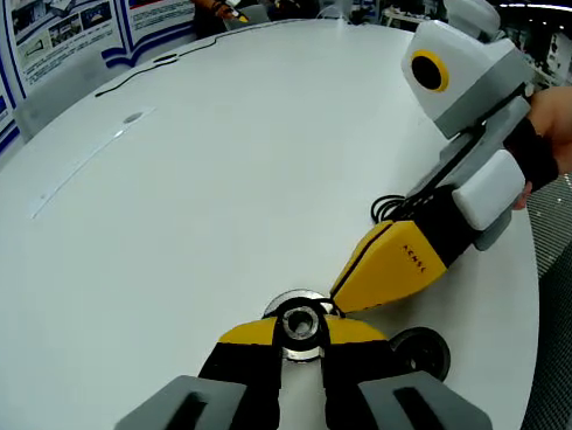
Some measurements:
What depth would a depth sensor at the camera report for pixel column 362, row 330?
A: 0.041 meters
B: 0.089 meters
B
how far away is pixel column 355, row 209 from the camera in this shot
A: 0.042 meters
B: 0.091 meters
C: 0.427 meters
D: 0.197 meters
D
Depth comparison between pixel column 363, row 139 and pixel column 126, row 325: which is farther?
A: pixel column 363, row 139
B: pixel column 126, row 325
A
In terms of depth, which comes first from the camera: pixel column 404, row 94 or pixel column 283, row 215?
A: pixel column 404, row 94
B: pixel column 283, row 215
B
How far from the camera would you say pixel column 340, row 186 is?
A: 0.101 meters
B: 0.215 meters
B
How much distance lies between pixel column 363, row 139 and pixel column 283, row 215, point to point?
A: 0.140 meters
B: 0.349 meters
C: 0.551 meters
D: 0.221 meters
A
